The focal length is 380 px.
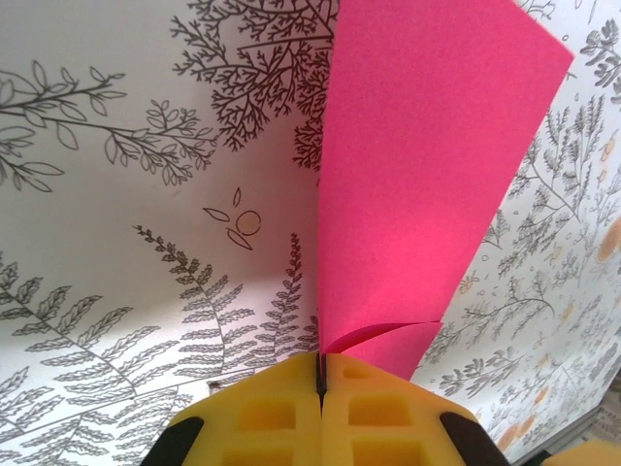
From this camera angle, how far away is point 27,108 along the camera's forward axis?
6.8cm

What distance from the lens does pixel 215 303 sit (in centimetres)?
10.7

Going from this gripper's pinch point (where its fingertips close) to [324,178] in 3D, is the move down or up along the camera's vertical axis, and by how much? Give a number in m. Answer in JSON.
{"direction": "up", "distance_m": 0.050}

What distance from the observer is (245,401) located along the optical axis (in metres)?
0.069

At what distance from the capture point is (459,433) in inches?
2.23

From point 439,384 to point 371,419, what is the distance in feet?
0.538

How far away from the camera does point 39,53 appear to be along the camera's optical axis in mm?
66

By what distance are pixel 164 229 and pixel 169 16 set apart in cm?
4.6

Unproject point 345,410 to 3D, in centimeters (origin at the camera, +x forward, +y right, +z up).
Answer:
(6.5, 0.6, -3.0)

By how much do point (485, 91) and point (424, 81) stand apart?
0.103 feet

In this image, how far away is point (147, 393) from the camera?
10.6 cm

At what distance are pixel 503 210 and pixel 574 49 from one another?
2.92 inches

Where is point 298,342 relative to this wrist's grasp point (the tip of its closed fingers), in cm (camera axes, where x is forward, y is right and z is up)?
(3.9, -0.7, -0.4)

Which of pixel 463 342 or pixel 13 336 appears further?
pixel 463 342

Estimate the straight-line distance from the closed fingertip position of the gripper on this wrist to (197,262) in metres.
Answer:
0.042

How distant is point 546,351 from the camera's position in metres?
0.311

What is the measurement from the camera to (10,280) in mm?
76

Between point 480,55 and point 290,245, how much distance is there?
0.275ft

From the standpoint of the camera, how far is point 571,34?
0.156 m

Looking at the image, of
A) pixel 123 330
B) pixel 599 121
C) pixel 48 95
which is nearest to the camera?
pixel 48 95

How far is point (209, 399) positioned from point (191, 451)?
0.049 feet

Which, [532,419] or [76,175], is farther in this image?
[532,419]

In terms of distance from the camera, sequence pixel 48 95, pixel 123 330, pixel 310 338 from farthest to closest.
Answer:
pixel 310 338 > pixel 123 330 > pixel 48 95

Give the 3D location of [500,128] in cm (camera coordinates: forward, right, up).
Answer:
(13.9, 6.9, 3.9)

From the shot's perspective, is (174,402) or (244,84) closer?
(244,84)

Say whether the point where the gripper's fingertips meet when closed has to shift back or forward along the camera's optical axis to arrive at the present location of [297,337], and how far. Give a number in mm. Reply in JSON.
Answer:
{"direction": "forward", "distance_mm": 38}

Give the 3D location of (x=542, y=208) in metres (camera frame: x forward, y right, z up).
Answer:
(0.204, 0.124, 0.014)
